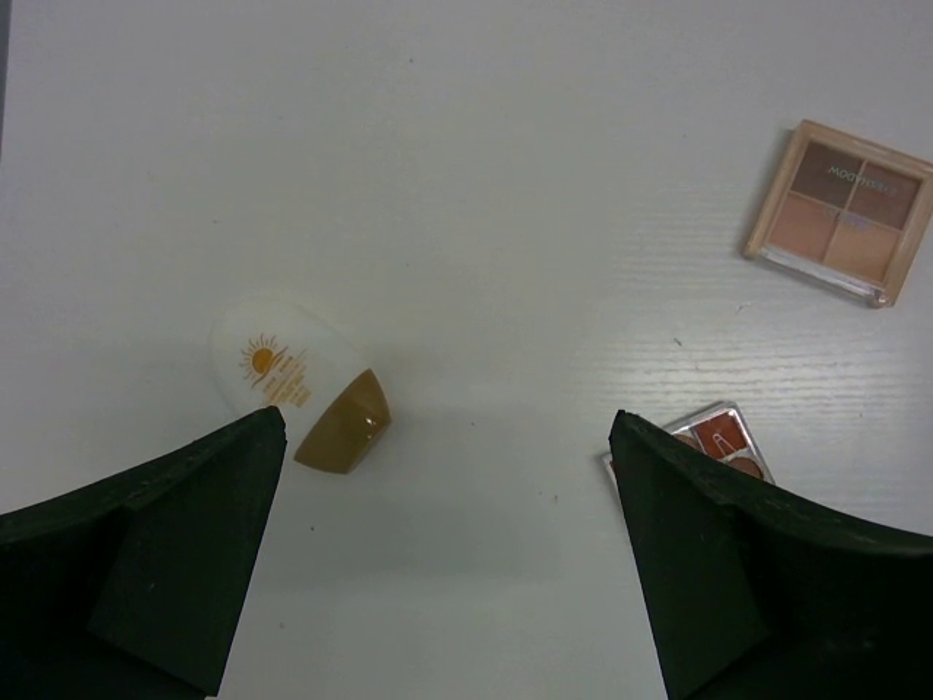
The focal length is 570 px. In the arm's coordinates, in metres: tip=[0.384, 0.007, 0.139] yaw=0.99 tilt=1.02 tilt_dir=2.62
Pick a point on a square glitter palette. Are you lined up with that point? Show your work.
Square glitter palette: pixel (847, 210)
Spot straight below the gripper: (485, 427)
Gap right in the picture ≈ 0.169 m
Gap up in the picture ≈ 0.096 m
Picture right, in the arm's axes = (cos(yaw), sin(yaw)) = (cos(0.99), sin(0.99)) = (0.549, 0.836)
Picture up, in the arm's axes = (-sin(yaw), cos(yaw)) = (-0.836, 0.549)
Move = gap right * picture right + gap up * picture up = 0.169 * (0.549, 0.836) + 0.096 * (-0.836, 0.549) = (0.013, 0.194) m
Target = tip + move = (0.384, 0.007) + (0.013, 0.194) = (0.397, 0.201) m
Length of the move = sqrt(0.013^2 + 0.194^2) = 0.194 m
Lined up (within 0.02 m)? 0.194 >= 0.02, so no
